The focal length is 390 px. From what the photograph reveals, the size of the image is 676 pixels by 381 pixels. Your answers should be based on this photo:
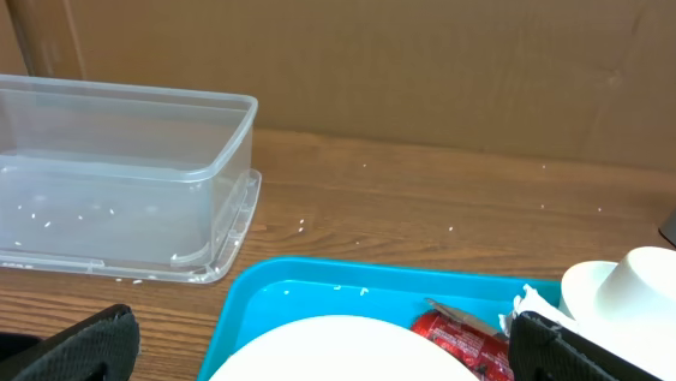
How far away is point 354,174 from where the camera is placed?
515 millimetres

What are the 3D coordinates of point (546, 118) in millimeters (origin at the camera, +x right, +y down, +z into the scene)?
(308, -107, 583)

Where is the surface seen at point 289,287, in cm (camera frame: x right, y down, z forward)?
(-4.1, 8.2, 32.8)

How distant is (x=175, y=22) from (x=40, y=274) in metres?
0.398

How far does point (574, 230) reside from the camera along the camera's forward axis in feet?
1.475

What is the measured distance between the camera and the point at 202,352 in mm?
271

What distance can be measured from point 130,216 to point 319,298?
6.54 inches

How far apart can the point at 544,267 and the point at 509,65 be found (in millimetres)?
299

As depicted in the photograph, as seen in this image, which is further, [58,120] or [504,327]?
[58,120]

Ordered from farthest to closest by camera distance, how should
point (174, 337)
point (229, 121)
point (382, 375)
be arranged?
point (229, 121) > point (174, 337) > point (382, 375)

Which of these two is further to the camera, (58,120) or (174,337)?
(58,120)

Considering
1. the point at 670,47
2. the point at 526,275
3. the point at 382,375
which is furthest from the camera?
the point at 670,47

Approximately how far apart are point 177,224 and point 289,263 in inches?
3.86

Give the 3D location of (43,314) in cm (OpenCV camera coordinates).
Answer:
(-22.2, 9.3, 28.4)

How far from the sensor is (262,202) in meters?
0.443

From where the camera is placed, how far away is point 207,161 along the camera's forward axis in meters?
0.455

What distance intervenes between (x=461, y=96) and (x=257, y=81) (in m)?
0.306

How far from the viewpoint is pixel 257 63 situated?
1.896ft

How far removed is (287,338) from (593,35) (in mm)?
546

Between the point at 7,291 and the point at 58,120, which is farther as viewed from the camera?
the point at 58,120

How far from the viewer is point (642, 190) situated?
0.546m

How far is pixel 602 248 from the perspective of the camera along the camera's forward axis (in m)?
0.422

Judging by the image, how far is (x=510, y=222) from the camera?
45.0 centimetres
